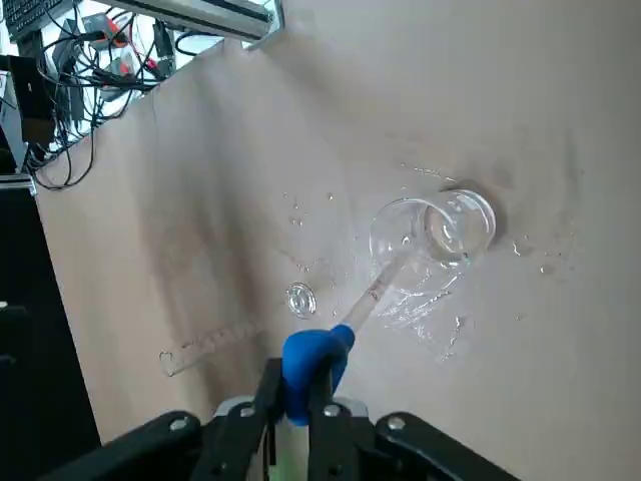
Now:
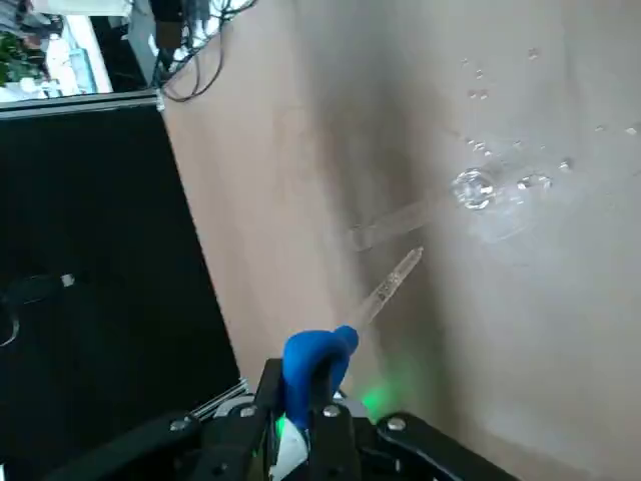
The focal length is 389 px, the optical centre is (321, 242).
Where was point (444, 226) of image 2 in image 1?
[282, 331]
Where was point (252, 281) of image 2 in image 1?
[123, 375]
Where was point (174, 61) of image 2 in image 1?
[48, 152]
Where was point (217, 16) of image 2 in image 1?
[88, 119]
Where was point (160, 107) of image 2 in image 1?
[33, 191]
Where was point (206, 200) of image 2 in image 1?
[78, 289]
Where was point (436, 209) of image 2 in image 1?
[275, 315]
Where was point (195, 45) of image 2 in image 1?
[70, 139]
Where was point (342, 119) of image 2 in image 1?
[196, 227]
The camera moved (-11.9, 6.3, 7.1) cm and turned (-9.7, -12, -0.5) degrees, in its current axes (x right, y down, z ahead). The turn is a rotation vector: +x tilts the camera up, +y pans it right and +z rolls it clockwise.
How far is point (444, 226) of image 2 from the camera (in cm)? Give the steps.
In image 1: (282, 331)
Lens distortion: small
Without the rotation = (282, 331) rotated by (9.7, 12, 0.5) degrees = (363, 263)
Parallax in x = 363 - 444 = -81 px
Pixels from centre = 363 - 321 = 42 px
Depth = (focal length · move right - pixels from centre · move ahead) / parallax = (389 · (-11.9) - 42 · 7.1) / (-81) = (-4629.1 - 298.2) / (-81) = -4927.3 / (-81) = 60.8 cm
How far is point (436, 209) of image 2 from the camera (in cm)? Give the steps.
In image 1: (275, 315)
Lens distortion: small
Without the rotation = (275, 315) rotated by (9.7, 12, 0.5) degrees = (357, 248)
Parallax in x = 357 - 436 = -79 px
Pixels from centre = 357 - 321 = 36 px
Depth = (focal length · move right - pixels from centre · move ahead) / parallax = (389 · (-11.9) - 36 · 7.1) / (-79) = (-4629.1 - 255.6) / (-79) = -4884.7 / (-79) = 61.8 cm
